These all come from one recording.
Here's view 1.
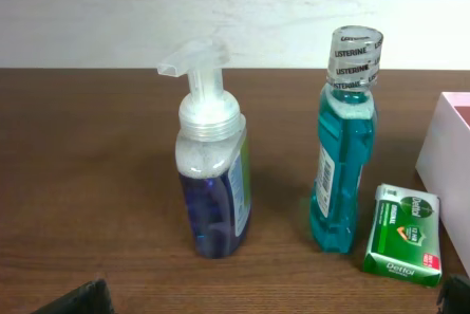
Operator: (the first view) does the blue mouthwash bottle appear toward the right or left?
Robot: Right
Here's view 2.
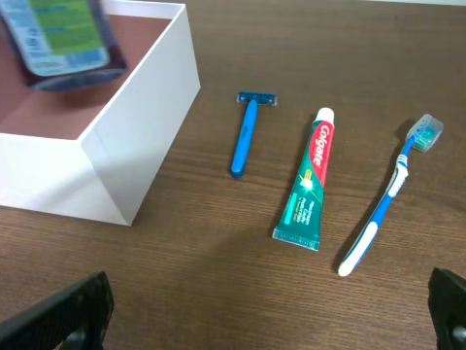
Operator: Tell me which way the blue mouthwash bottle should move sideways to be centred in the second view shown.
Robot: Right
